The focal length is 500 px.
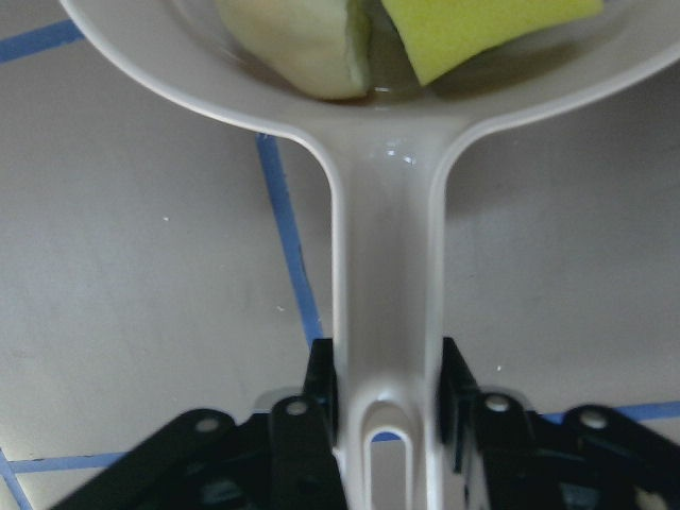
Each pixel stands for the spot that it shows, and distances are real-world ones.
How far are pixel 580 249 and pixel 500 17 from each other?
0.425 feet

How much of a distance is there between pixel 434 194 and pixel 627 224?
138mm

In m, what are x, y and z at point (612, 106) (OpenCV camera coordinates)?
(0.114, -0.063, 0.215)

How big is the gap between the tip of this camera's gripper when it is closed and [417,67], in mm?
99

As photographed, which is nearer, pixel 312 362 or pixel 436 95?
pixel 312 362

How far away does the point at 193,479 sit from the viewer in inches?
3.82

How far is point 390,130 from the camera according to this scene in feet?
0.47

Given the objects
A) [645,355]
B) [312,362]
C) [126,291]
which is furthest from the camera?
[126,291]

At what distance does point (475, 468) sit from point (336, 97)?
0.416 ft

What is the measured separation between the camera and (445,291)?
9.94 inches

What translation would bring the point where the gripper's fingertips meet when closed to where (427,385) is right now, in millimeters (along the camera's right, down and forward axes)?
(11, 0, -15)

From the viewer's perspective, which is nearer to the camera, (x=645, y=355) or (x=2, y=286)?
(x=645, y=355)

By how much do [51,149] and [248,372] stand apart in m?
0.16

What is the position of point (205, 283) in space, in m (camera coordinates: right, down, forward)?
(-0.077, 0.016, 0.268)

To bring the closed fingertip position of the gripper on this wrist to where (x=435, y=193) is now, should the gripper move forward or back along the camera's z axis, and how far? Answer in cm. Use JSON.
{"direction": "back", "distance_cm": 1.8}

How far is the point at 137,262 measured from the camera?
0.884 ft

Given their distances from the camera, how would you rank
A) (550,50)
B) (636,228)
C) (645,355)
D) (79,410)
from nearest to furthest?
(550,50)
(636,228)
(645,355)
(79,410)

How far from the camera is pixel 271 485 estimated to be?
3.18 inches

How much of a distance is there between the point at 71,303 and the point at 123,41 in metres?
0.19

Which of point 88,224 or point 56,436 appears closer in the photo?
point 88,224

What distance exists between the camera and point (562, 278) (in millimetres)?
243

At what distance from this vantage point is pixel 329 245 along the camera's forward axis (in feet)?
0.82

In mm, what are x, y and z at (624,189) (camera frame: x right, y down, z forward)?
(125, -29, 226)

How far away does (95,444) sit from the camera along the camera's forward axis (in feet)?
1.04

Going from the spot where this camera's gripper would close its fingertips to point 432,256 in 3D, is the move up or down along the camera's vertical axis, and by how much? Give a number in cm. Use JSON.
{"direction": "up", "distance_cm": 3.8}

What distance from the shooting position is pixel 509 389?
266mm

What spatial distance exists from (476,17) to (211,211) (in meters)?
0.16
